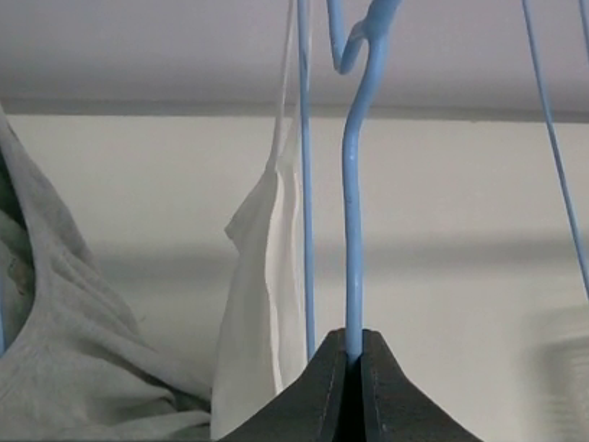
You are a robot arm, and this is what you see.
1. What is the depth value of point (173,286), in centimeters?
62.0
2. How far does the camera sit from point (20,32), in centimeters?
64.3
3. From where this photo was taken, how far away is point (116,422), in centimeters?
37.7
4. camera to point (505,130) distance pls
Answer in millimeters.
784
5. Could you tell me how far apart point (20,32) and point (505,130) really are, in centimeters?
60.1
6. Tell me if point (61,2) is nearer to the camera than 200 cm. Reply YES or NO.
YES
